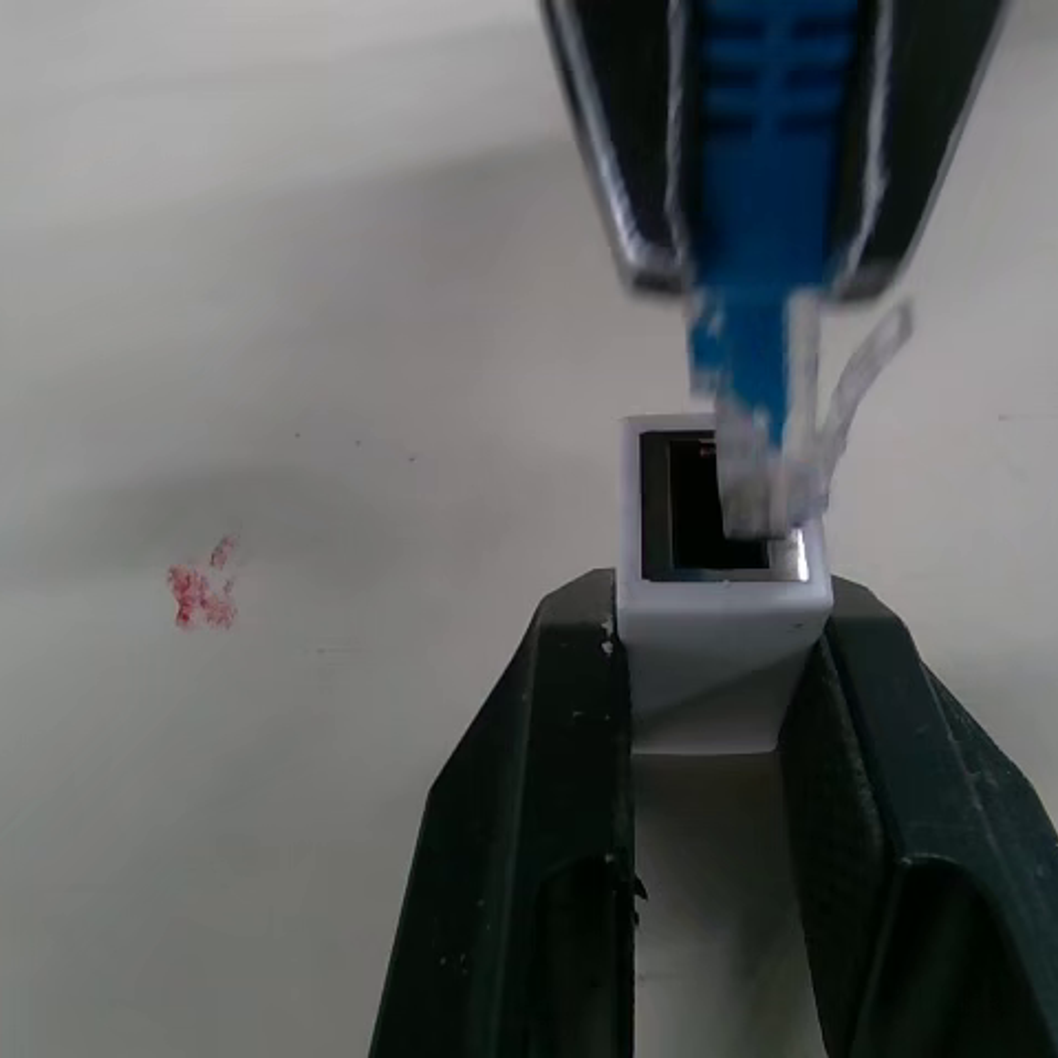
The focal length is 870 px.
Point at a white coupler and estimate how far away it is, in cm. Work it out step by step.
Position in the image: (713, 660)
Edges: (618, 584), (829, 584)
Apparent size = 829 - 618 = 211 px
Actual size ~ 1.8 cm
Distance = focal length * actual size / apparent size = 870 * 1.8 / 211 = 7.4 cm
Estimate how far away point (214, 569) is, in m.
0.116
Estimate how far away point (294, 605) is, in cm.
11.3
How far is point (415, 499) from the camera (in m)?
0.118
